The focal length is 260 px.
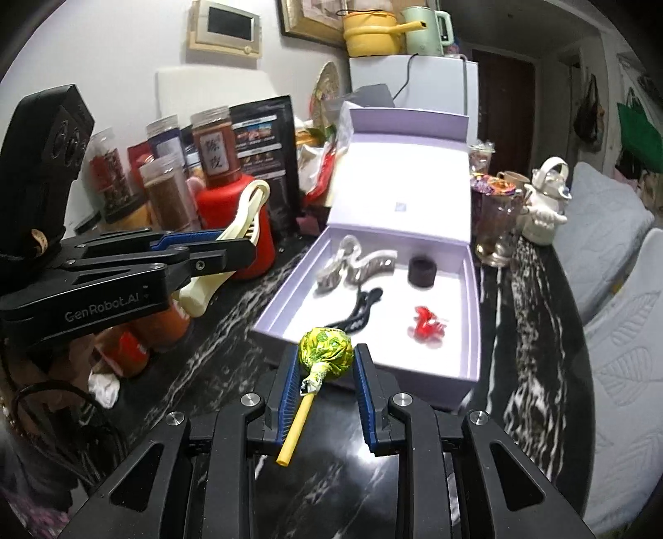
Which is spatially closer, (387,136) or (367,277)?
(367,277)

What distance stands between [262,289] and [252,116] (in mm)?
295

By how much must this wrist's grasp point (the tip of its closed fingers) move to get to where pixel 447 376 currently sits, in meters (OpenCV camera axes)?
(0.100, 0.041, 0.056)

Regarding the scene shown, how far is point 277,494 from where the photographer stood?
6.51 inches

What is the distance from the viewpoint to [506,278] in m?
0.345

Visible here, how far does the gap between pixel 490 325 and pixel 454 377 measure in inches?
5.98

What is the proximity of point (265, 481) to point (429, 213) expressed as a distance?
15.58 inches

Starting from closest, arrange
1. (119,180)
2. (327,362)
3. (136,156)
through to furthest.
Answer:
(327,362) < (119,180) < (136,156)

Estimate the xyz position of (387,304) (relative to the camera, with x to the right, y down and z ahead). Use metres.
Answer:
(0.081, 0.029, 0.330)

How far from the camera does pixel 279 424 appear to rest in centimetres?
7.1

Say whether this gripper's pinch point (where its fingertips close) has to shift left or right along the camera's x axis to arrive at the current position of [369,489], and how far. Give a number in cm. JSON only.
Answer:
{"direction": "right", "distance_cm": 3.6}

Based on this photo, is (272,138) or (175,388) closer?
(175,388)

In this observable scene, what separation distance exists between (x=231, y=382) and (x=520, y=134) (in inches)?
156.63

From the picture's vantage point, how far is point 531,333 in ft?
0.852

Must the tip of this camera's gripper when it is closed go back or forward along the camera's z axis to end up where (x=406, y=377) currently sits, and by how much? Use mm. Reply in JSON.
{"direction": "forward", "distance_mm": 75}

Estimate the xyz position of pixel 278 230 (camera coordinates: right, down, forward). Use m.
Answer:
(-0.090, -0.099, 0.468)

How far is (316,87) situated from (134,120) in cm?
42.3

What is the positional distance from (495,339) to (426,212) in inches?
8.16

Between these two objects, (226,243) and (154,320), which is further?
(154,320)

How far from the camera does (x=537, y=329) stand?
0.262 metres

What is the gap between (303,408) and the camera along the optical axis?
0.276 feet

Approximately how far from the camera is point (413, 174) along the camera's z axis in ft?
1.239

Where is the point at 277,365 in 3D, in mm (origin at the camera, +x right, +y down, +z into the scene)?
(-56, 93, 276)

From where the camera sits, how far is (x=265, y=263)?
15.78 inches

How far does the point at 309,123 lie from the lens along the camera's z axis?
57.6 cm

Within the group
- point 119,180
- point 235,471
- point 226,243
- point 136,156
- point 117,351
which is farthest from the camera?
point 136,156

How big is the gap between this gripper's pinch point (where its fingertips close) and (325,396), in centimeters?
14.0
